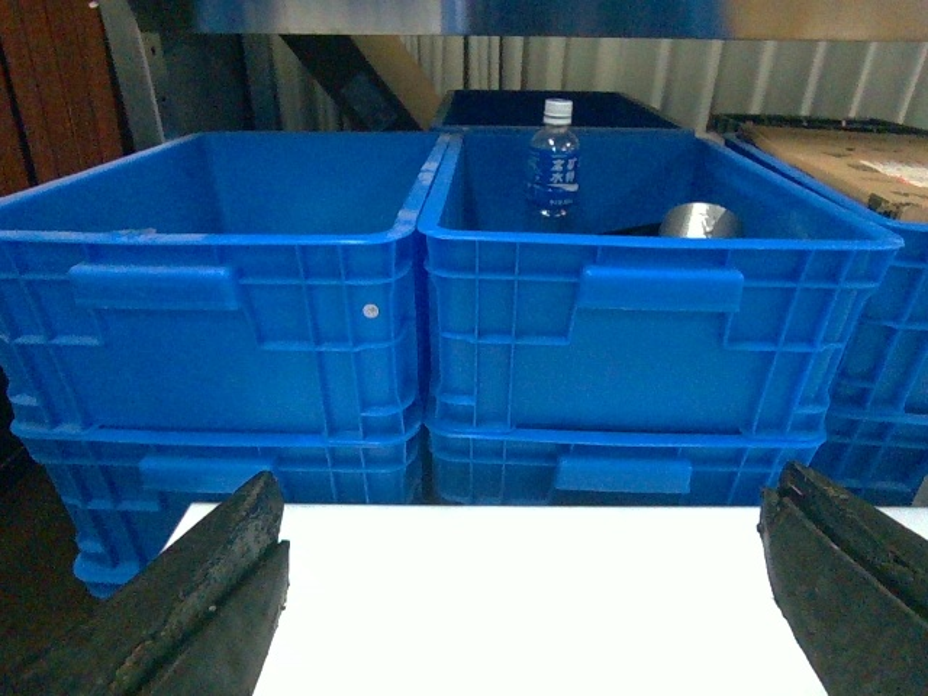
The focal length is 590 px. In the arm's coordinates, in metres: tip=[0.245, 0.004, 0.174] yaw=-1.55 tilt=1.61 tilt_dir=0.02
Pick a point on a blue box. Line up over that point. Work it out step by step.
Blue box: pixel (569, 326)
Where the gripper would land: below the picture
Error right in the picture ≈ 0.057 m
Error up in the picture ≈ 0.285 m
Picture right, in the arm's axes = (cos(yaw), sin(yaw)) = (cos(-1.55), sin(-1.55)) = (0.021, -1.000)
Picture up, in the arm's axes = (-sin(yaw), cos(yaw)) = (1.000, 0.021)
Move = error right × picture right + error up × picture up = 0.057 × (0.021, -1.000) + 0.285 × (1.000, 0.021) = (0.286, -0.051) m
Goal = tip + move = (0.245, 0.004) + (0.286, -0.051) = (0.531, -0.047) m
Distance to move = √(0.286² + (-0.051)²) = 0.291 m
Already lined up (within 0.02 m)? 0.291 ≥ 0.02, so no
